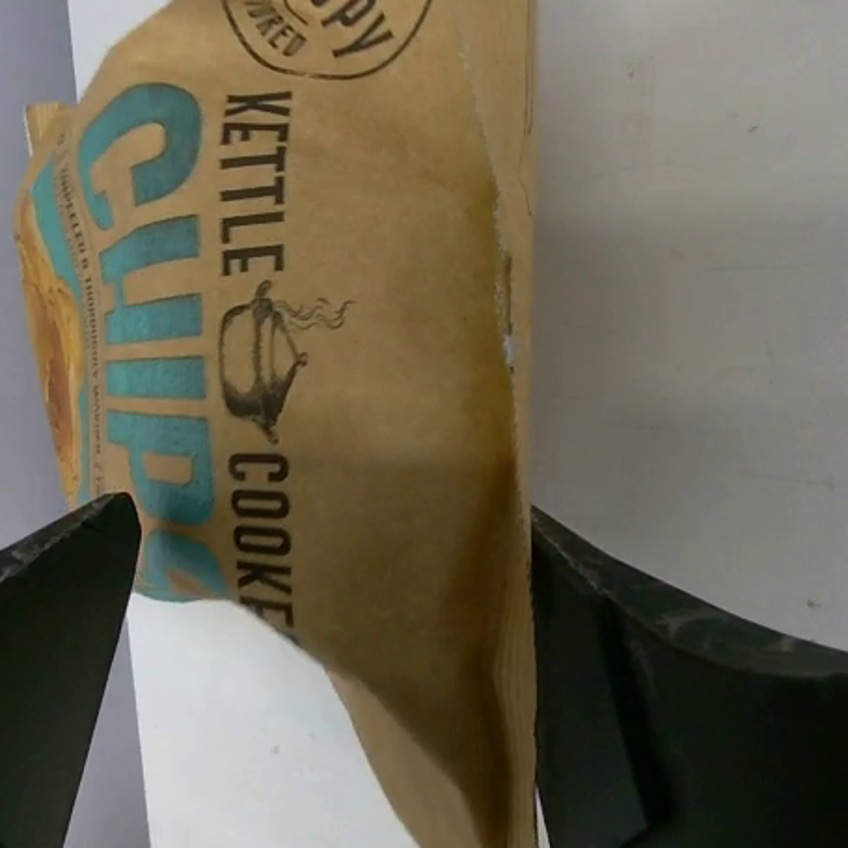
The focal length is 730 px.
fingers to the brown packet at pixel 274,209 forward along the gripper's pointing direction ... 0.027 m
the brown packet at pixel 274,209 lateral offset from jaws ... 0.006 m to the left
